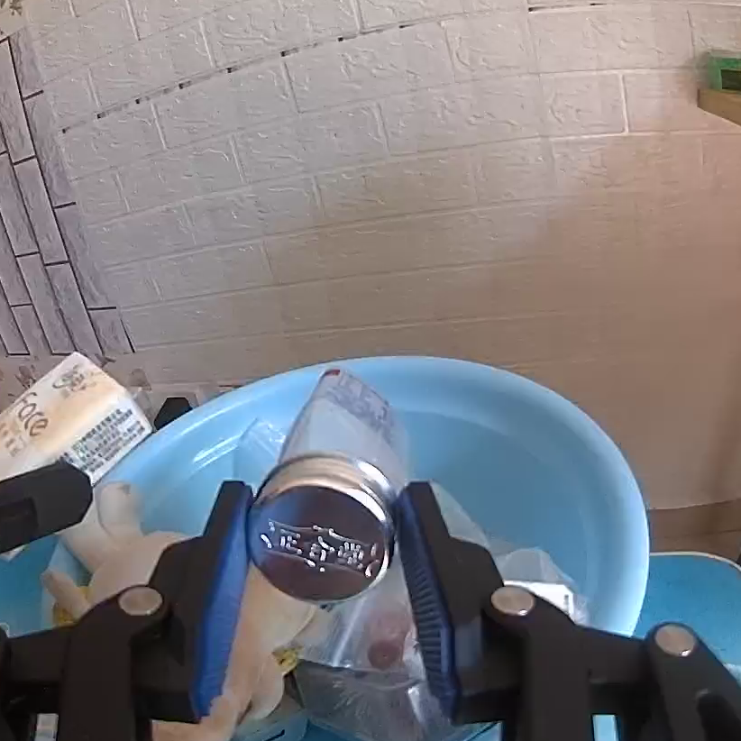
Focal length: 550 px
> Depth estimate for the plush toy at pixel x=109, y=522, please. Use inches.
9.1 in
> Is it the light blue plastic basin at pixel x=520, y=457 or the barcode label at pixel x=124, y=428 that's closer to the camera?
the barcode label
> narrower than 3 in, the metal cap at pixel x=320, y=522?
yes
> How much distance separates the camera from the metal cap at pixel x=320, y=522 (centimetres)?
10.3 cm
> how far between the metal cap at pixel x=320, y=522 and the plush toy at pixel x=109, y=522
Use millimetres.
168 mm
